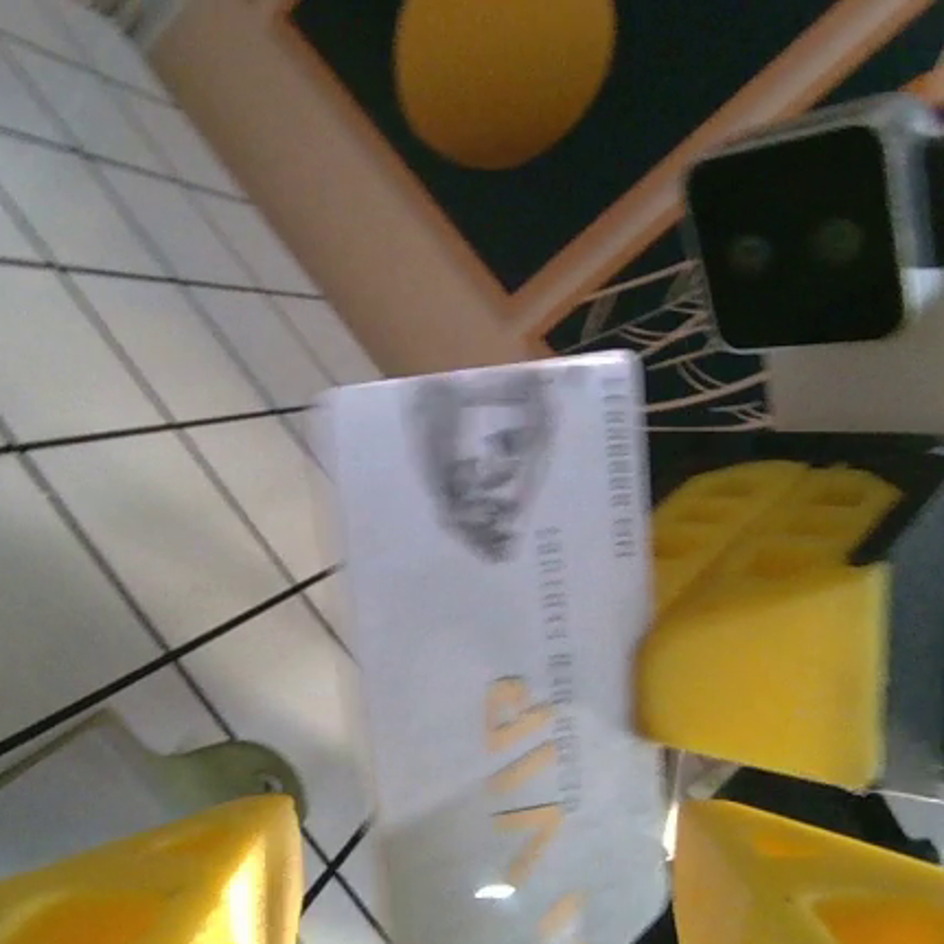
jaw alignment to the thin pale credit card near 491,489 = right: 0.0 inches, up: 1.2 inches
gripper approach distance the thin pale credit card near 491,489 = 0.9 inches
